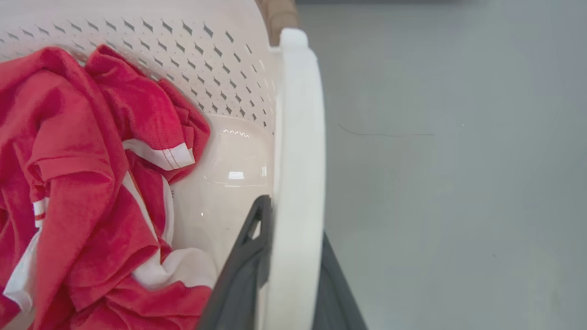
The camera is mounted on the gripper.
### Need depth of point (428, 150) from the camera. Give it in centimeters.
approx. 21.0 cm

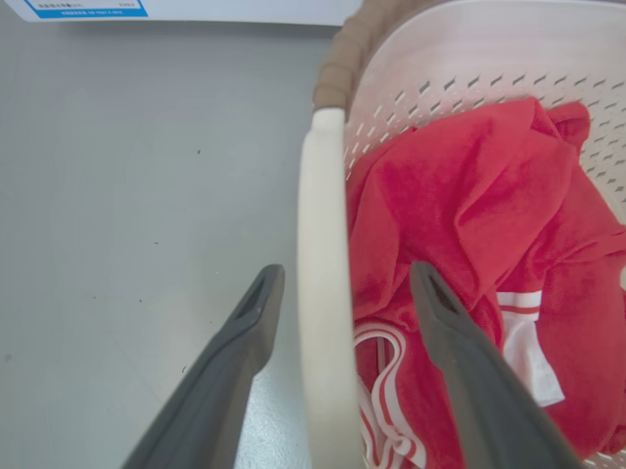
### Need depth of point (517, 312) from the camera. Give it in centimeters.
approx. 15.7 cm

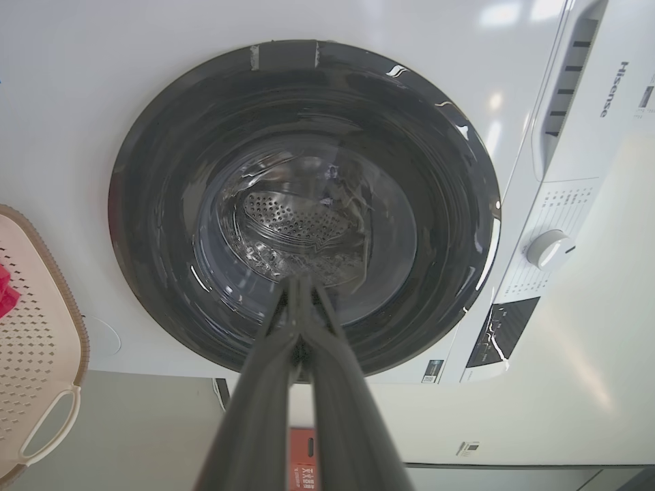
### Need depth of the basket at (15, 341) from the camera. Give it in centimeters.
approx. 44.9 cm

